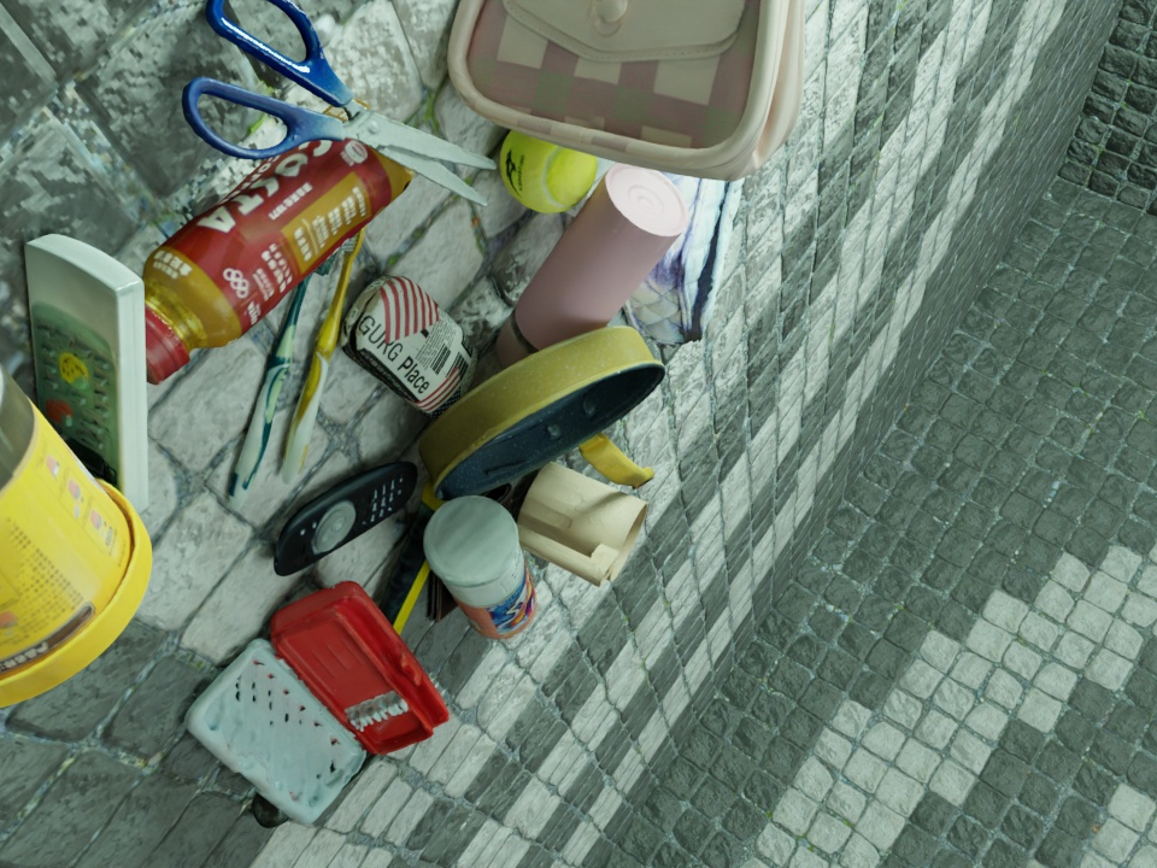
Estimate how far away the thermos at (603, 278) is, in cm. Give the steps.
Edges: (648, 169), (505, 367)
Real span parallel to the image plane ~ 17.8 cm
Apparent span = sqrt((648 - 505)**2 + (367 - 169)**2) = 244 px
Focal length ~ 1110 px
Depth = focal length * real span / apparent span = 1110 * 17.8 / 244 = 81.0 cm
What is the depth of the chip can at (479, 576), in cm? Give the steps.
Edges: (458, 497), (500, 639)
Real span parallel to the image plane ~ 12.3 cm
Apparent span = sqrt((500 - 458)**2 + (639 - 497)**2) = 148 px
Depth = focal length * real span / apparent span = 1110 * 12.3 / 148 = 92.2 cm
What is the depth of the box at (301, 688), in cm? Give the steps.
Edges: (228, 767), (402, 638)
Real span parallel to the image plane ~ 16.6 cm
Apparent span = sqrt((402 - 228)**2 + (767 - 638)**2) = 217 px
Depth = focal length * real span / apparent span = 1110 * 16.6 / 217 = 84.9 cm
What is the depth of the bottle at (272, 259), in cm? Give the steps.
Edges: (147, 382), (400, 165)
Real span parallel to the image plane ~ 16.6 cm
Apparent span = sqrt((400 - 147)**2 + (382 - 165)**2) = 333 px
Depth = focal length * real span / apparent span = 1110 * 16.6 / 333 = 55.3 cm
